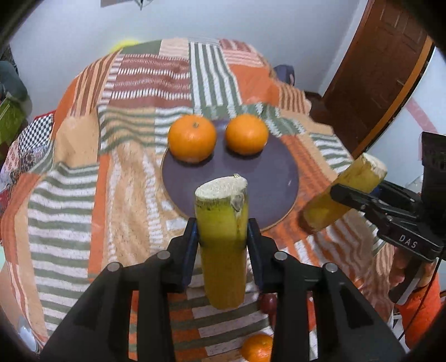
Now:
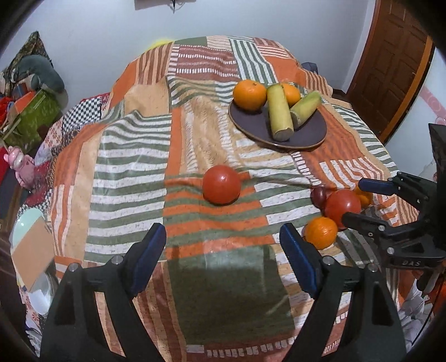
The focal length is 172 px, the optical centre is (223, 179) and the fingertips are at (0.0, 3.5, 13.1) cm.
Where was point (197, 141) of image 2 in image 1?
[117, 226]
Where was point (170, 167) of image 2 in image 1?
[92, 258]
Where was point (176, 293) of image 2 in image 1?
out of view
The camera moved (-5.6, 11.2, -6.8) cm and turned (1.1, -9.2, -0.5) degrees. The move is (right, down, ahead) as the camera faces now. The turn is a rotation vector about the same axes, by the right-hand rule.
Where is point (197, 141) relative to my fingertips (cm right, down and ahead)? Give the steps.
In image 1: (117, 226)
Lens distortion: too large to triangulate
Depth by eye ≈ 24.7 cm
Right of the camera ≈ -3.9 cm
Down from the camera ≈ -5.7 cm
Offset = (right, down, depth) - fingertips = (-3.9, -5.7, 24.7) - (0.0, 3.5, 13.1) = (-3.9, -9.2, 11.6) cm
Between the fingers? no
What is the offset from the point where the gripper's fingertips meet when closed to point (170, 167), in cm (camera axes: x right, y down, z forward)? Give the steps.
In image 1: (92, 258)
Lens distortion: too large to triangulate
Depth by eye ≈ 22.8 cm
Right of the camera ≈ -7.4 cm
Down from the camera ≈ -1.7 cm
Offset = (right, down, depth) - fingertips = (-7.4, -1.7, 22.8) - (0.0, 3.5, 13.1) = (-7.4, -5.2, 9.7) cm
Between the fingers? no
